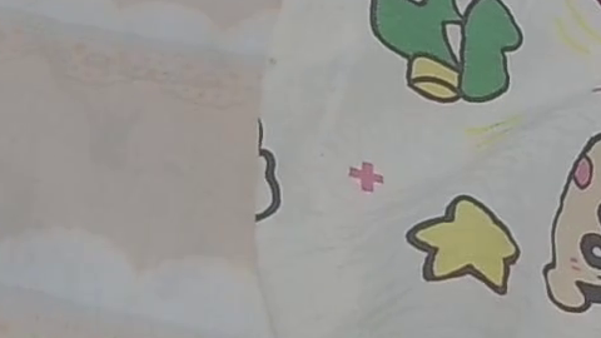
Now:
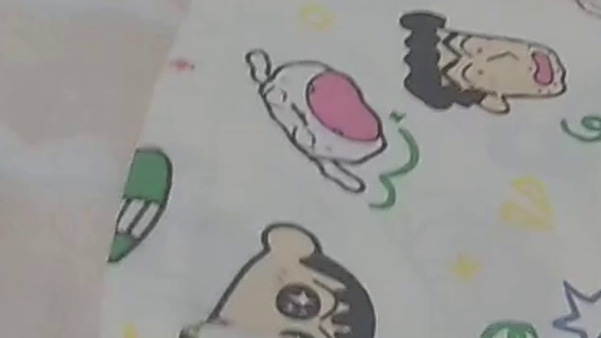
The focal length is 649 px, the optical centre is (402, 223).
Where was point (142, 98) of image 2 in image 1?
out of view
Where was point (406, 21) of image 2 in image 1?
out of view
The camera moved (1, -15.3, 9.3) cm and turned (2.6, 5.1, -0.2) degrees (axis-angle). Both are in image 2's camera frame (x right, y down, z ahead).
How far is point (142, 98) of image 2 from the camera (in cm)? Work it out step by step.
Match in image 1: out of view, so can't triangulate
Estimated depth ~ 18.5 cm
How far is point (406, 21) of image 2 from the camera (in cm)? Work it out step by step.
Match in image 1: out of view, so can't triangulate
Estimated depth ~ 22.8 cm
